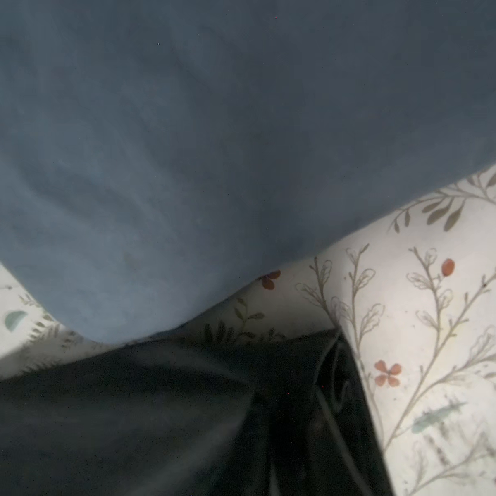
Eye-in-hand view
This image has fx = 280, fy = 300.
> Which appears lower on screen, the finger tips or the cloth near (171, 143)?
the finger tips
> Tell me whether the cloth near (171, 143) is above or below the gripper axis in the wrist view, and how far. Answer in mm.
up 73 mm
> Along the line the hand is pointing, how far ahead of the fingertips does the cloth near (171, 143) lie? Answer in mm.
38 mm
